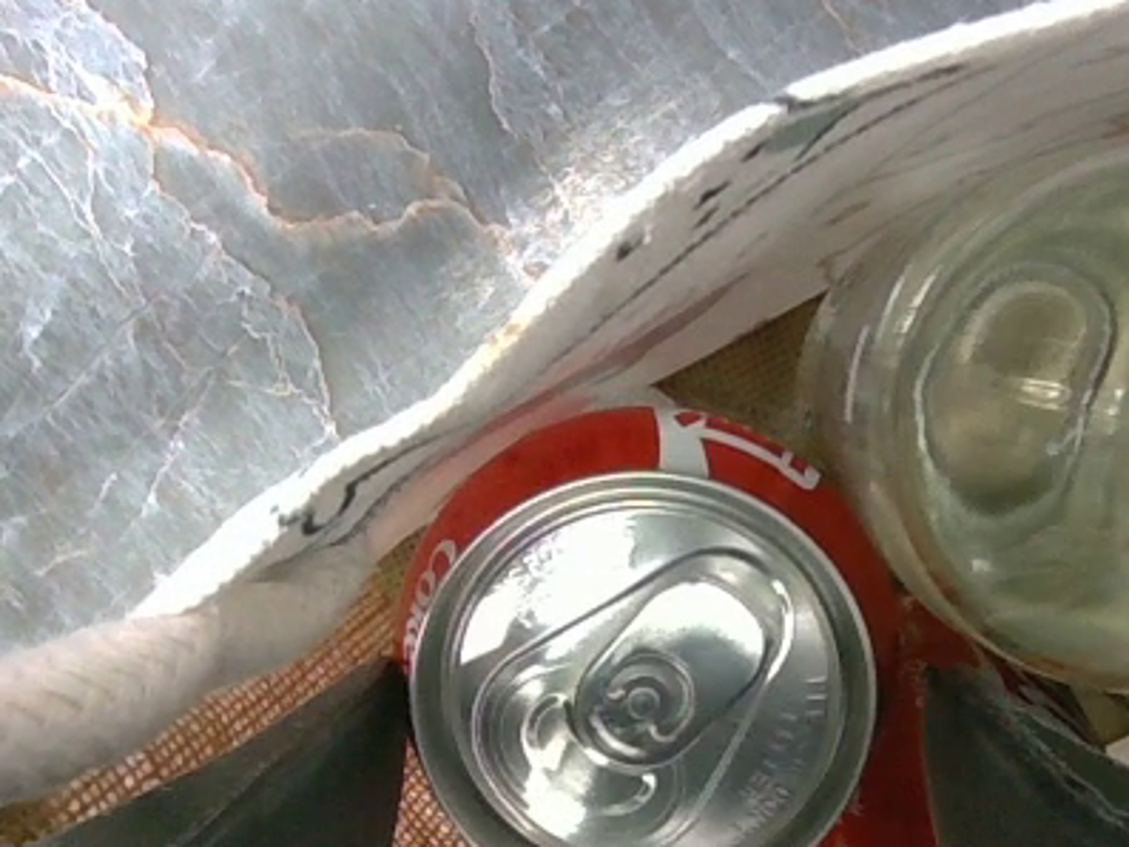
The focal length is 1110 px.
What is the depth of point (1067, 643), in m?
0.11
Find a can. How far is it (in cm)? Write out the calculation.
Location: (635, 626)
Opposite edges: (406, 595), (871, 727)
Apparent size = sqrt((871 - 406)^2 + (727 - 595)^2) = 483 px
Real size: about 5.9 cm
Distance from the camera = focal length * real size / apparent size = 1110 * 5.9 / 483 = 13.6 cm
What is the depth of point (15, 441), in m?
0.24
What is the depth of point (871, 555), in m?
0.14
